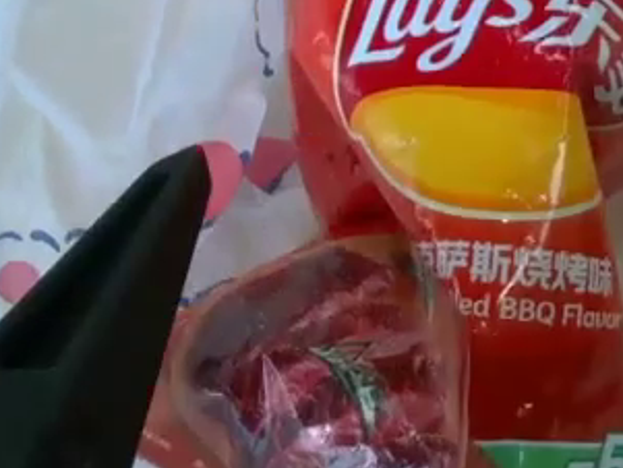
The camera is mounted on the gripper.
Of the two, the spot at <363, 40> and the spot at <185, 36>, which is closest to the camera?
The spot at <363, 40>.
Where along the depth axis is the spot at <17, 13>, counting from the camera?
About 164 millimetres.
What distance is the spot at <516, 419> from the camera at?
About 106 millimetres.
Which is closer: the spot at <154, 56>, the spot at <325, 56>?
The spot at <325, 56>.
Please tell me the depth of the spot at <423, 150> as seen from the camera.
About 110 millimetres.
